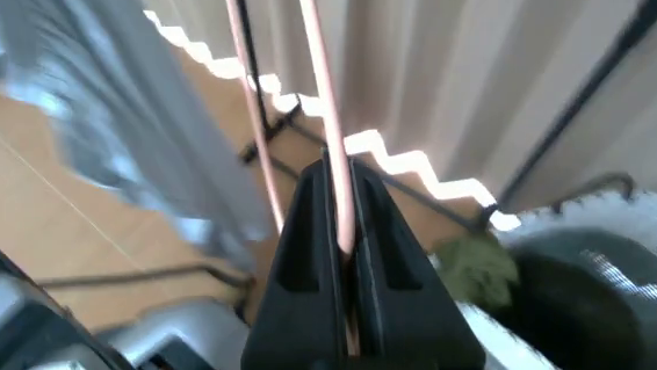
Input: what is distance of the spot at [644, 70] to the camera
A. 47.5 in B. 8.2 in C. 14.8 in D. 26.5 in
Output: D
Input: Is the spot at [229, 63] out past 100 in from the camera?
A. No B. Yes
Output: A
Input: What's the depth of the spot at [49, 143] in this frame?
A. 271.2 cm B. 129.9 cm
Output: B
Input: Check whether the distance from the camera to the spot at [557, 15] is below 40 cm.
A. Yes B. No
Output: B
